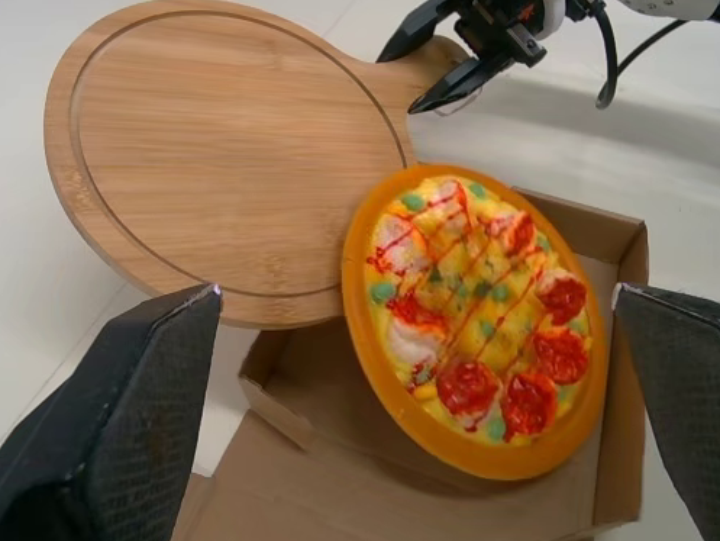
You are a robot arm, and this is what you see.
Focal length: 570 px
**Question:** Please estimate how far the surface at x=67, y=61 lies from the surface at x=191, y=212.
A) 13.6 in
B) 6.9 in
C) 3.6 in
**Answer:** C

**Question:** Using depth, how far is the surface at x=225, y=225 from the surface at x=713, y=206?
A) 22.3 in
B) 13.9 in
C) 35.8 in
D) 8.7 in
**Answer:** B

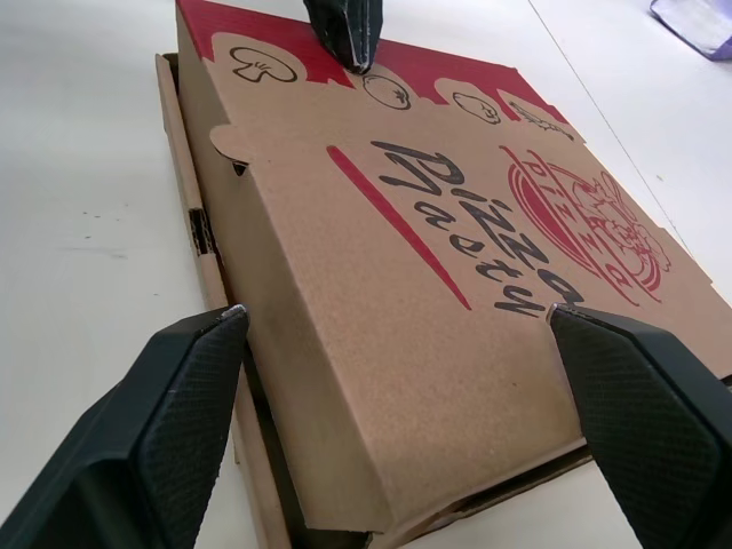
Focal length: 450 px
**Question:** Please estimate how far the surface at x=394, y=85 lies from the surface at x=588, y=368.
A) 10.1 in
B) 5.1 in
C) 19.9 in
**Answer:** B

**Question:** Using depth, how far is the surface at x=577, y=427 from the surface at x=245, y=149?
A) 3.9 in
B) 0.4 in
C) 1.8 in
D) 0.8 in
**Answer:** A

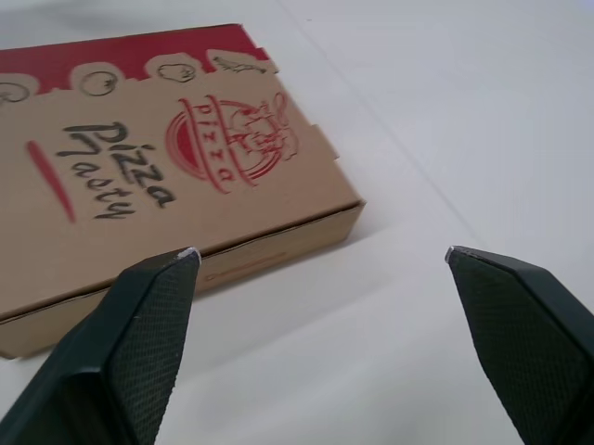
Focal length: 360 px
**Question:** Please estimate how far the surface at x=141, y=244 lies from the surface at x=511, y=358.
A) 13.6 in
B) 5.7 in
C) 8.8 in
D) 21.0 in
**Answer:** B

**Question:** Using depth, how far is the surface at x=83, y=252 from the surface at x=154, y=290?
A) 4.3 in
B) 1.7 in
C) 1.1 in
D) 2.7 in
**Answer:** A

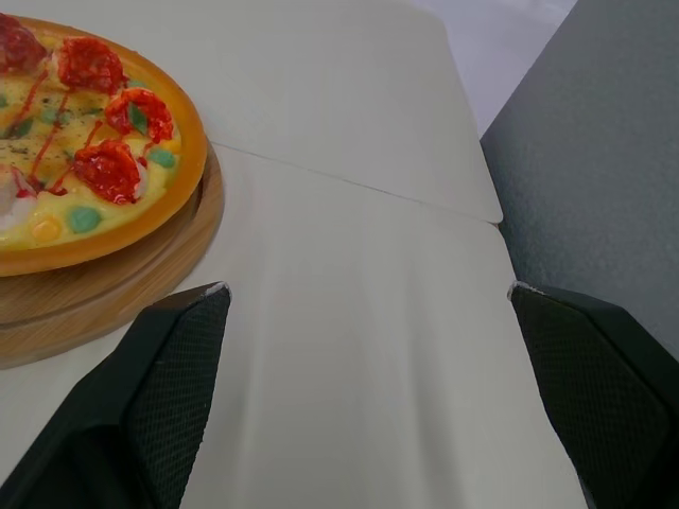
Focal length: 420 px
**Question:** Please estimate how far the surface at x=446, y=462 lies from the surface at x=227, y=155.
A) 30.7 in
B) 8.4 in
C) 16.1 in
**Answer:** B

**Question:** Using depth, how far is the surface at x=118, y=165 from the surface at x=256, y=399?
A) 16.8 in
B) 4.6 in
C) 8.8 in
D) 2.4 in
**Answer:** B

